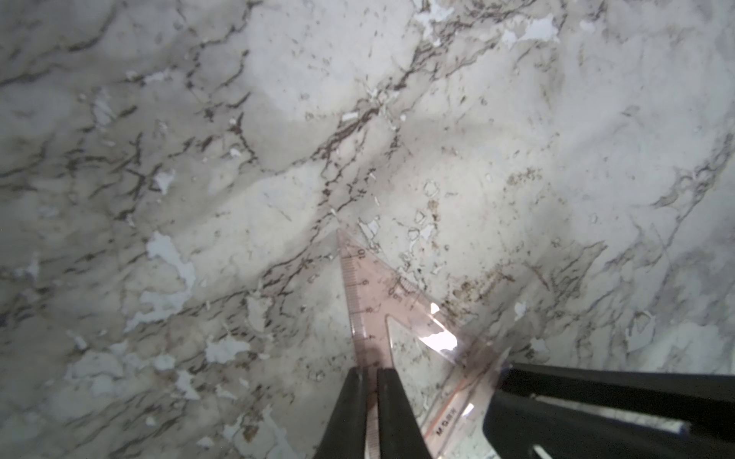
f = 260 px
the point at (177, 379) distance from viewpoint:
8.0 cm
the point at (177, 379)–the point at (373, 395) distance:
6.4 cm
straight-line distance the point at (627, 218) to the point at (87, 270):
22.1 cm
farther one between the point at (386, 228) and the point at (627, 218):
the point at (627, 218)
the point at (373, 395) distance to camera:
9.5 cm
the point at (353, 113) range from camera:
9.2 cm
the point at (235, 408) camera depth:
8.5 cm
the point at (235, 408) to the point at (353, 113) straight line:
10.2 cm
